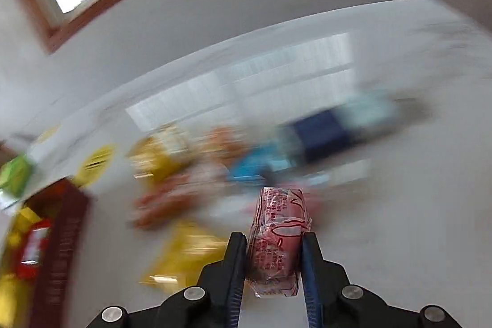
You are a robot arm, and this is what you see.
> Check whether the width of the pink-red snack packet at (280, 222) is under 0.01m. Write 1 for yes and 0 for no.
0
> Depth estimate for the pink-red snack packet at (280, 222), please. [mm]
106
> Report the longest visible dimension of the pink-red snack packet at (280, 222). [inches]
1.8
